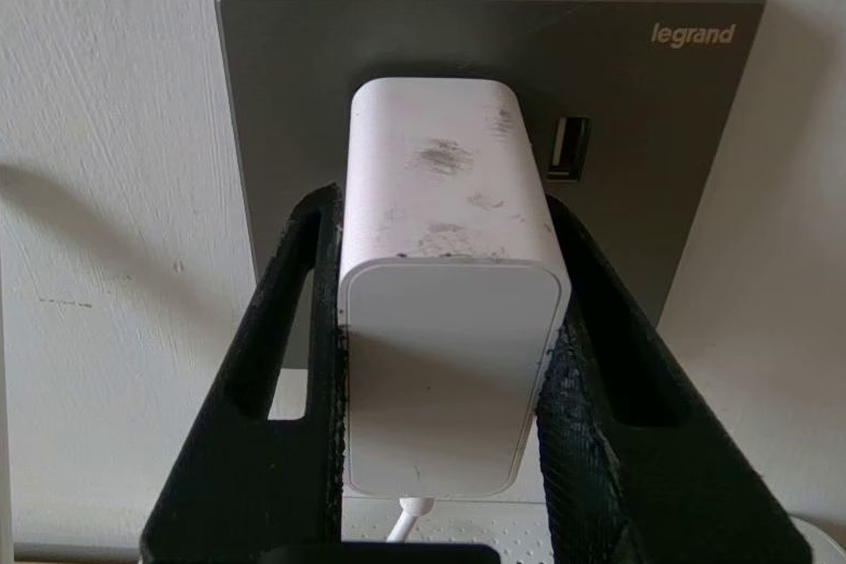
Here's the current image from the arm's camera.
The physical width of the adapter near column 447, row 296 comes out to 3.0 centimeters.
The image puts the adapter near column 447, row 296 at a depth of 9.2 centimeters.
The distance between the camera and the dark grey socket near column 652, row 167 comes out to 13.0 centimeters.
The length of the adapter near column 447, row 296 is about 7.1 centimeters.
